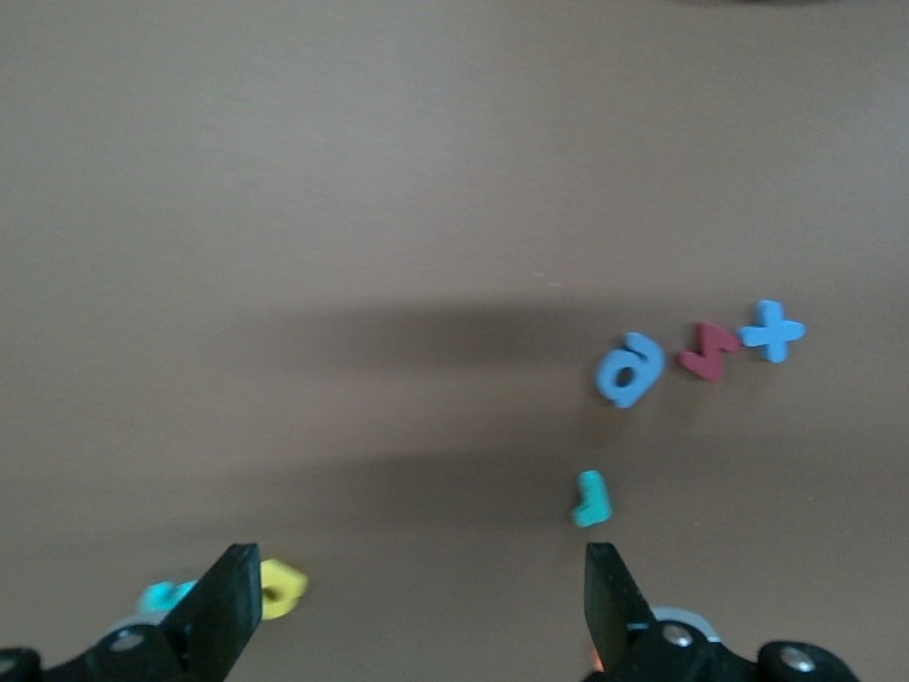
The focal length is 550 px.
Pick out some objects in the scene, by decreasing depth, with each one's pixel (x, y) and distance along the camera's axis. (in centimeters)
- light blue foam piece: [595, 506]; 27.0 cm
- light blue foam piece: [165, 596]; 27.0 cm
- blue plus sign: [773, 333]; 26.0 cm
- light blue foam piece: [645, 357]; 26.0 cm

